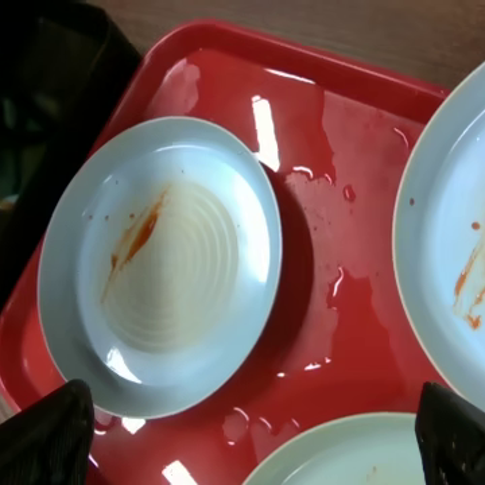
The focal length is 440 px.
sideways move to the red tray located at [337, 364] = Right: 4.2 cm
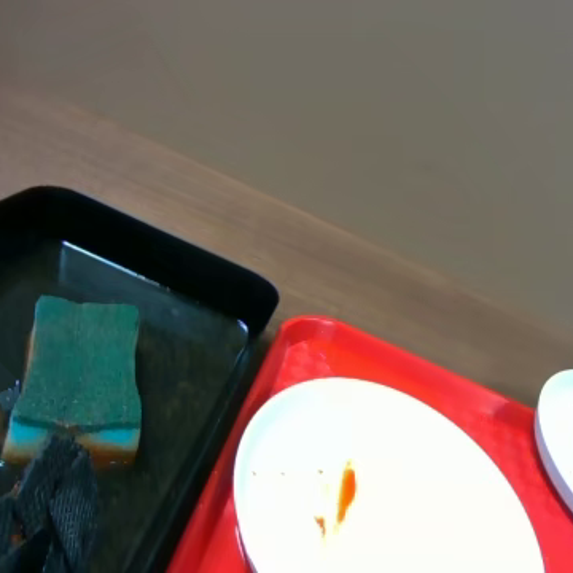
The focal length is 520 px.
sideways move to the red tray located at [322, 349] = Left: 2.4 cm
